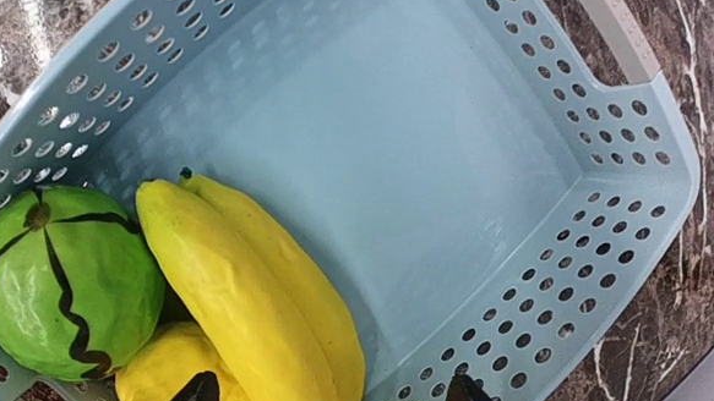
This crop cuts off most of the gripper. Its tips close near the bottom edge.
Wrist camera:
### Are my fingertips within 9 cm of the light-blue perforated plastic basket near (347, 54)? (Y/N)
N.

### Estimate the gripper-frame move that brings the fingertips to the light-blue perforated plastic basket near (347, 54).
0.7 cm right, then 5.9 cm up, then 14.4 cm forward.

